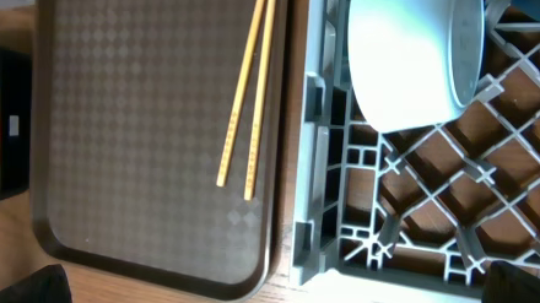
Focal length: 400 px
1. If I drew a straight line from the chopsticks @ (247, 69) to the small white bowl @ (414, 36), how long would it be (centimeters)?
Around 19.7 centimeters
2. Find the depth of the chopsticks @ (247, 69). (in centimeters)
Around 37.1 centimeters
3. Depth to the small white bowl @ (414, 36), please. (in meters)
Around 0.198 meters
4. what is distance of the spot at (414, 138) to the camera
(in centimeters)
Around 32.1 centimeters
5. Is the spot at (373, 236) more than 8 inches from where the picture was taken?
Yes
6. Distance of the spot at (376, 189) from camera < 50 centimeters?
Yes
